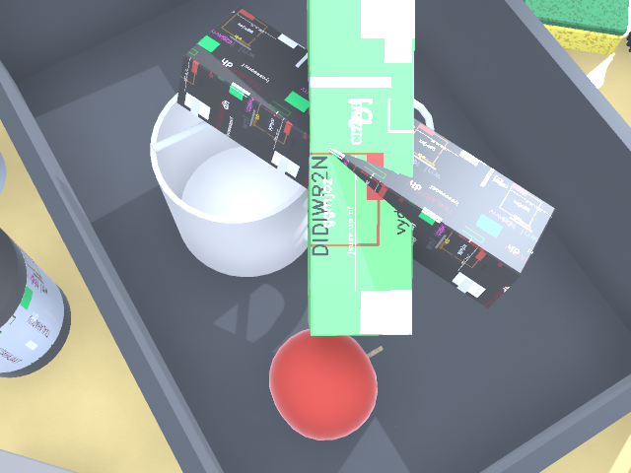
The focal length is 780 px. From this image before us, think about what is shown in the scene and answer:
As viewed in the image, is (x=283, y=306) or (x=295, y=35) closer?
(x=283, y=306)

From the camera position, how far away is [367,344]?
0.459 m

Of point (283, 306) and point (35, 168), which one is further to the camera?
point (283, 306)

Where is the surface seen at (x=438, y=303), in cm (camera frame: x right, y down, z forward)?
(7.3, 4.0, 46.8)

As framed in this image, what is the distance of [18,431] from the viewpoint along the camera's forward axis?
44.3 centimetres

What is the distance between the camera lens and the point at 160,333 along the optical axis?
1.512 ft

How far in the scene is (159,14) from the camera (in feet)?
1.777

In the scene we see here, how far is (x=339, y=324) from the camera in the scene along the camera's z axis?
1.208ft

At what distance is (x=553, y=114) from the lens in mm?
419

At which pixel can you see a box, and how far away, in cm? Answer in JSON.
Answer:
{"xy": [443, 189], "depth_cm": 36.4}

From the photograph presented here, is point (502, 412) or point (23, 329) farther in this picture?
point (502, 412)

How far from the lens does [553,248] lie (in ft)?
1.578

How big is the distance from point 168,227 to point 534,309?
0.750 ft

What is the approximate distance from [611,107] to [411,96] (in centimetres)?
10.3

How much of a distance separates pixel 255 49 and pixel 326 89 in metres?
0.047

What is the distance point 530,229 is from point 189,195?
0.219m

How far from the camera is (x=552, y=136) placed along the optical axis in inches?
16.95

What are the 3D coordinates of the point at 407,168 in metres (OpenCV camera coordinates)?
(0.043, -0.031, 0.363)
